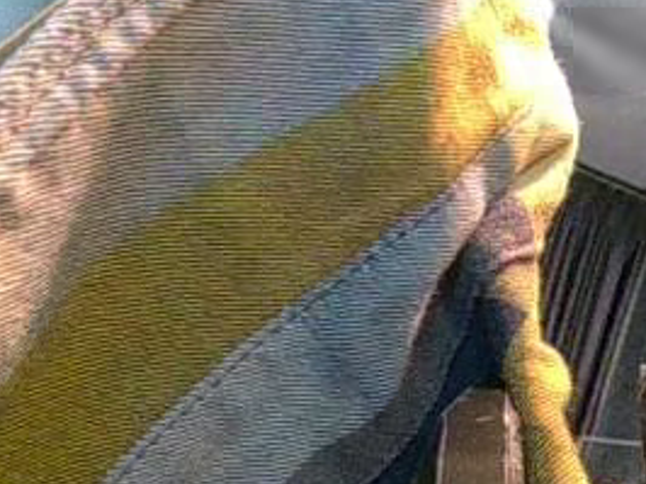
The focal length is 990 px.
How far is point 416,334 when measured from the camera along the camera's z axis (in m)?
0.101

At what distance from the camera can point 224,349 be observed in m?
0.100

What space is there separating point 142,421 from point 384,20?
0.045 m

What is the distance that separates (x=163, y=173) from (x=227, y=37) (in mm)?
14

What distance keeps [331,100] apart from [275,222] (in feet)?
0.042

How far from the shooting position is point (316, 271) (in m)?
0.099

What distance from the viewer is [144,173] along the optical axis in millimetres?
95

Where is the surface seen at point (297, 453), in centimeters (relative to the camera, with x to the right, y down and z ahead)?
(-0.2, 2.2, 10.4)

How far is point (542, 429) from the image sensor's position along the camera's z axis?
3.65 inches

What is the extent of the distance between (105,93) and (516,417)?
0.153 ft

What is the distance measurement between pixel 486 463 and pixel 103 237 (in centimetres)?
4.1

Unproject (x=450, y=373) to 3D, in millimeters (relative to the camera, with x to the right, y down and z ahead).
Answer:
(14, 14, 105)

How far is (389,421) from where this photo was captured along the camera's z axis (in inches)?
4.14

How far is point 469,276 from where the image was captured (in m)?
0.103

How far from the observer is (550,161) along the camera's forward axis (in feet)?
0.340

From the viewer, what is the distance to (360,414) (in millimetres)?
104

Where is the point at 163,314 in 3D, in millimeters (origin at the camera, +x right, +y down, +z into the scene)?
(-15, 7, 99)
